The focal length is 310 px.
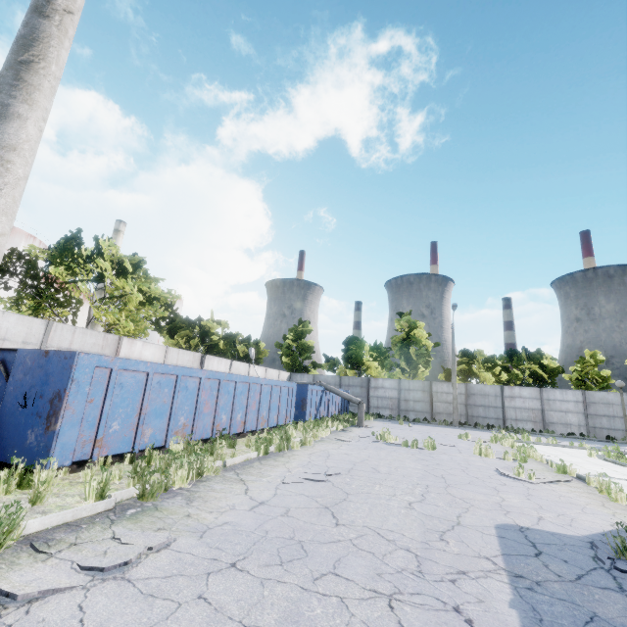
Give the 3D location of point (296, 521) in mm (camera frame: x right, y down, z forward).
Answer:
(-258, 3128, 4711)

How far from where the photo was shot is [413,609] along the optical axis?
294 cm

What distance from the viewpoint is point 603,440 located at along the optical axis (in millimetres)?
23750

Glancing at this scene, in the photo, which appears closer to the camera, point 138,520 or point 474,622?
point 474,622

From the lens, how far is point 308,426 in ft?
55.1

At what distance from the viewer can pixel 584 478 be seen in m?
9.11

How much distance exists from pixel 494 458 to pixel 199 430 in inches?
423

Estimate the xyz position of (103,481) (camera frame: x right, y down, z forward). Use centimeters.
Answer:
(-337, 269, 502)

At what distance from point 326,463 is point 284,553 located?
516 cm

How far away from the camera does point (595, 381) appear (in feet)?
96.2

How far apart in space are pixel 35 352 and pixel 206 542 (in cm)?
538

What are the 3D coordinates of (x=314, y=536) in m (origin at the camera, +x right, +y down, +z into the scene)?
(0.02, 3.04, 4.28)

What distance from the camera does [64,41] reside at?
3145mm

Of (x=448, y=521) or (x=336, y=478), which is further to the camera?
(x=336, y=478)

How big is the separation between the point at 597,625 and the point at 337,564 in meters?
2.47

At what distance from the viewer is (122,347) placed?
48.6 feet

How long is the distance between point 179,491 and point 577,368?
124 ft

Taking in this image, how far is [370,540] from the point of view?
4.29 m

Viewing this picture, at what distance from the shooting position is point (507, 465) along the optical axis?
10.6 metres

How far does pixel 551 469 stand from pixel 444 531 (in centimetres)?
849

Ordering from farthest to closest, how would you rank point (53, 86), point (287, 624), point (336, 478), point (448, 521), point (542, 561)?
1. point (336, 478)
2. point (448, 521)
3. point (542, 561)
4. point (53, 86)
5. point (287, 624)

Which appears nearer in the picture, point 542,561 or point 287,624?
point 287,624

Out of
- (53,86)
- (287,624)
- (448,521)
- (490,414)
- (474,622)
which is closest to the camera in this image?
(287,624)
